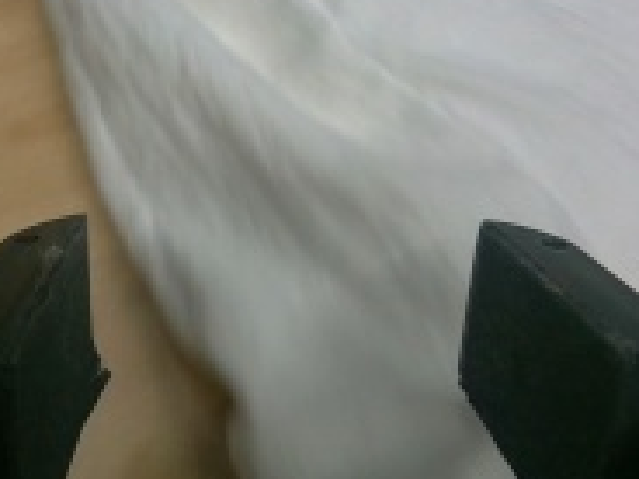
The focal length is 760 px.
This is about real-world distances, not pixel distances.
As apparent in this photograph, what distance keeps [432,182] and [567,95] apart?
48mm

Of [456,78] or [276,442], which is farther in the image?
[456,78]

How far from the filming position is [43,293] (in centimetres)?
8.1

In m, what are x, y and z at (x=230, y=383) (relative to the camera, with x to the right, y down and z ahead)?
(-0.016, 0.026, 0.135)

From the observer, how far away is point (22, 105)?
162 millimetres

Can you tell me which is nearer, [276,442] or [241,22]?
[276,442]

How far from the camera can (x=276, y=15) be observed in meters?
0.182

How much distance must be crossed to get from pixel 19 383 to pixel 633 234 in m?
0.135

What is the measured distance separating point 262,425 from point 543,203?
7.7 cm

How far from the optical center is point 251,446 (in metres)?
0.131

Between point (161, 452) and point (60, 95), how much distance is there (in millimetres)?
85

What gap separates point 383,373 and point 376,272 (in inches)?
0.78

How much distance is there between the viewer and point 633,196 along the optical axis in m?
0.172

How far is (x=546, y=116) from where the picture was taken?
0.181 meters

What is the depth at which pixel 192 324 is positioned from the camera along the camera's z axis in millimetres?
140

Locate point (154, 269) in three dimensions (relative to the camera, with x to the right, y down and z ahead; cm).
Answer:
(-3.2, 0.6, 14.5)

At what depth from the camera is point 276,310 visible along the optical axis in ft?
0.475

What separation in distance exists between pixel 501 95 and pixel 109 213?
9.4 centimetres

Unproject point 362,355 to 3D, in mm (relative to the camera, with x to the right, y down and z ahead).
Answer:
(7, 21, 141)

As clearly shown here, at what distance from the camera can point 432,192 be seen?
0.515 feet
